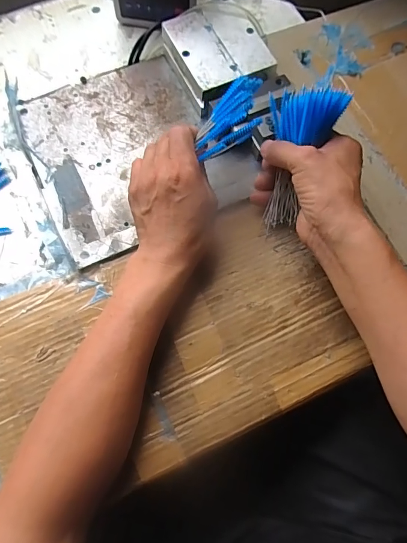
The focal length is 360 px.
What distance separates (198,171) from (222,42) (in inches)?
8.05

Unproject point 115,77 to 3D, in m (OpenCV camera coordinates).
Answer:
(-0.110, -0.241, 0.464)

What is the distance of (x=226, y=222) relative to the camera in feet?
1.31

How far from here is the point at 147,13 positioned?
49.0 cm

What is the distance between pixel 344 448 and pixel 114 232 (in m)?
0.36

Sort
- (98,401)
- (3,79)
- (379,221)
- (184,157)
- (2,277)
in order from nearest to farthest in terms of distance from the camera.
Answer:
(98,401) → (184,157) → (2,277) → (379,221) → (3,79)

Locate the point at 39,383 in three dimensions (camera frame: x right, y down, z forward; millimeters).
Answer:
(-159, 108, 342)

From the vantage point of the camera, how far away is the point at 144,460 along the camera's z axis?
0.33 m

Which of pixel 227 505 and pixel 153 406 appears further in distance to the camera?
pixel 227 505

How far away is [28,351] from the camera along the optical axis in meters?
0.35

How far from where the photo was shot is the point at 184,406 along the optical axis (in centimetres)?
34.4

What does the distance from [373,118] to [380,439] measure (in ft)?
1.25

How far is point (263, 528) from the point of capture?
0.39 m

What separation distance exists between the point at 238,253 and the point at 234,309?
0.201 ft

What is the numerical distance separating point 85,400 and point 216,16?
1.483 ft

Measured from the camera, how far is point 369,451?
0.42 metres

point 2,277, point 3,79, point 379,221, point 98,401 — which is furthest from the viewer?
point 3,79

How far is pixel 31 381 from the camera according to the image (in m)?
0.34

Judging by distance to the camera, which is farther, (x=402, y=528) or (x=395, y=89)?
(x=395, y=89)

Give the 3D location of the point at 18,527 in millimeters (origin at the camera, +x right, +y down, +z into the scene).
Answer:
(-125, 173, 233)

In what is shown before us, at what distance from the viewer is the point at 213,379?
0.35 metres

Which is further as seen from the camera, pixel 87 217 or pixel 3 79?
pixel 3 79

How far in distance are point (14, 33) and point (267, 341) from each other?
1.711 ft
